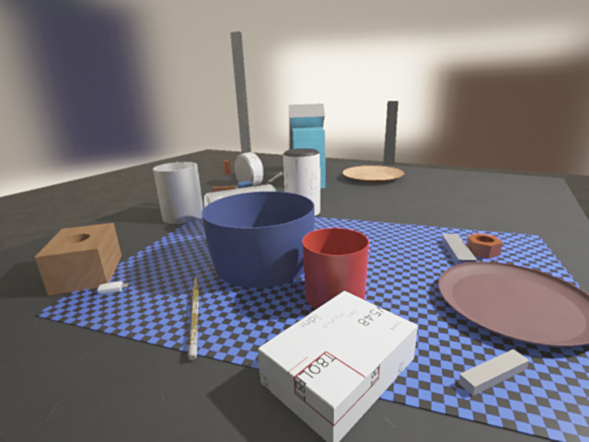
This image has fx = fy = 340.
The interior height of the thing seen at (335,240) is 0.068m.
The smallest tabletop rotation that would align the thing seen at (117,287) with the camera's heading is 76°.
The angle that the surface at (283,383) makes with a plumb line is 0°.
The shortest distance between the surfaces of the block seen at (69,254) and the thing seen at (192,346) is 0.111m.
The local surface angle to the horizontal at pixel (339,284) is 89°.
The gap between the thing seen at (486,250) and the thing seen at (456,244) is 0.005m.
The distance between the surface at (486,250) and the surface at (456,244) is 0.039m.
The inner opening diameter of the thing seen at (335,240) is 0.070m.
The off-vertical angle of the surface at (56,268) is 0°.
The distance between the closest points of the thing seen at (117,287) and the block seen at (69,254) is 0.006m.
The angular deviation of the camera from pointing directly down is 69°.
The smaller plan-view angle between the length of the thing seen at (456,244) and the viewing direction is 9°.
